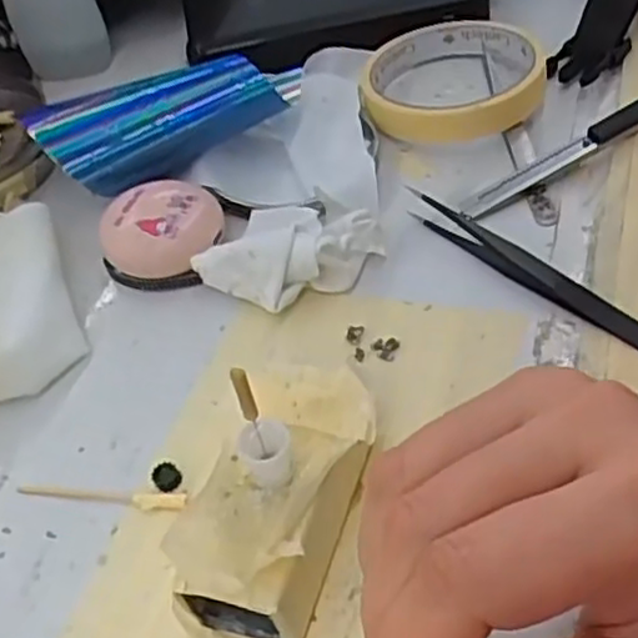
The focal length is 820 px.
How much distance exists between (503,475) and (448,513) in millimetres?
14

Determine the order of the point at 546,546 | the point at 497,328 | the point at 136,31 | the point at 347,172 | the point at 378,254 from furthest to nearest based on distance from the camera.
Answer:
the point at 136,31 > the point at 347,172 > the point at 378,254 > the point at 497,328 > the point at 546,546

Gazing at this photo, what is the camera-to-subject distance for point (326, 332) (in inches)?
12.31

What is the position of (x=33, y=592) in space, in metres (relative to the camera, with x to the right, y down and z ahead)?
(-0.087, 0.084, 0.264)

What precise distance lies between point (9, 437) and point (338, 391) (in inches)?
5.02

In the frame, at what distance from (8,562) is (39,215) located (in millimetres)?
148

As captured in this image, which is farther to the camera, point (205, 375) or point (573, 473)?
point (205, 375)

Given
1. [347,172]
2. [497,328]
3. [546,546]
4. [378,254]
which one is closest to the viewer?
[546,546]

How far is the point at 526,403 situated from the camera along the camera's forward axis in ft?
0.576

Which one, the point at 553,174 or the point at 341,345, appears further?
the point at 553,174

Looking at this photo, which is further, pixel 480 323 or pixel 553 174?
pixel 553 174

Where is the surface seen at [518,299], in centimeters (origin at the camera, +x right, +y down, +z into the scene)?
(7.7, -0.8, 31.1)

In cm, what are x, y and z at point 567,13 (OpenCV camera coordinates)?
(14.8, -18.3, 48.3)

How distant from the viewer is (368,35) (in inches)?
16.94

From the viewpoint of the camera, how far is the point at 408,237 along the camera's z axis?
1.131 ft

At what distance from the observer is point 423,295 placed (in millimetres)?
320

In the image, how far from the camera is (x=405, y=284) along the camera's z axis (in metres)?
0.325

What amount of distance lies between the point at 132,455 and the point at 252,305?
0.240ft

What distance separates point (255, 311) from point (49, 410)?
0.268ft

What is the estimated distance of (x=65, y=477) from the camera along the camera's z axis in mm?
290

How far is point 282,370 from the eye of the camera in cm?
26.6

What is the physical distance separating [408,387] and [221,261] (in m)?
0.090

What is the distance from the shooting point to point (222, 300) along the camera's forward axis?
1.089 feet
